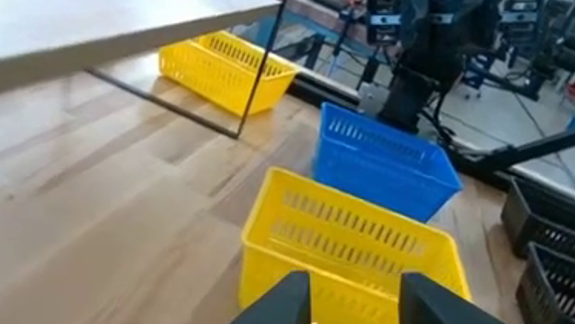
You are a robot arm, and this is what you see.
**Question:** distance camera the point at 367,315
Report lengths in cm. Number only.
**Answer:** 29.7

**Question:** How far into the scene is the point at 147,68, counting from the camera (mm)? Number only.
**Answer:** 653

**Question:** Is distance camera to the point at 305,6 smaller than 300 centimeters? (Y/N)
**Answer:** Y

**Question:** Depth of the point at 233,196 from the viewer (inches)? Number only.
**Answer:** 17.5

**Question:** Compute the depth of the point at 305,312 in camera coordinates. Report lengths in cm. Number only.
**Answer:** 8.4

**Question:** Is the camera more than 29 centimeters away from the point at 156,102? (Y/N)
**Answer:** Y

